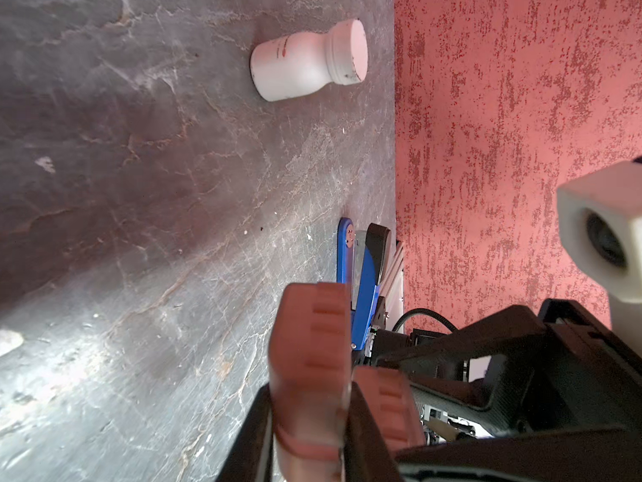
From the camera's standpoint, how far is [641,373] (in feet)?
0.385

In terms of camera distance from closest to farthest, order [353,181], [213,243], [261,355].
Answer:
[213,243] < [261,355] < [353,181]

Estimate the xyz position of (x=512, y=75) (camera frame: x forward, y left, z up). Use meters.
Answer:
(0.525, -0.341, 0.276)

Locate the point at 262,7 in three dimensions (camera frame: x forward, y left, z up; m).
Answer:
(0.199, 0.042, 0.155)

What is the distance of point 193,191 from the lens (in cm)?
15.8

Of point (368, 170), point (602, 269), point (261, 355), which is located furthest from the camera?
point (368, 170)

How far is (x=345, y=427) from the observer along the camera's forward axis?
0.241ft

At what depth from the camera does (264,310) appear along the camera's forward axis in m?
0.227

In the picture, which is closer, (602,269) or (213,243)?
(602,269)

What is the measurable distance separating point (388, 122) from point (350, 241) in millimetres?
274

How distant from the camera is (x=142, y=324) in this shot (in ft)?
0.450

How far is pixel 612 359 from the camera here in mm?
121

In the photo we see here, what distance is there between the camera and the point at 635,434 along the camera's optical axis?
0.317 feet

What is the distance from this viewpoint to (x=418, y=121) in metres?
0.613

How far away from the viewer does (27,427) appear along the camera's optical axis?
0.101 m

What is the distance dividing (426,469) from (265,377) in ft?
0.512

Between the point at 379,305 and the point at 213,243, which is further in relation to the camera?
the point at 379,305

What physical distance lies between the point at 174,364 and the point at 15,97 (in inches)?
5.06

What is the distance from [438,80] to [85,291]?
0.645 metres

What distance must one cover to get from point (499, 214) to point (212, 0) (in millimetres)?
632

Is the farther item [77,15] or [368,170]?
[368,170]

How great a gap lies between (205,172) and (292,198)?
9.8cm

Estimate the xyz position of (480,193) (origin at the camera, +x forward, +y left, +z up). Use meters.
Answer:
(0.615, -0.332, 0.093)
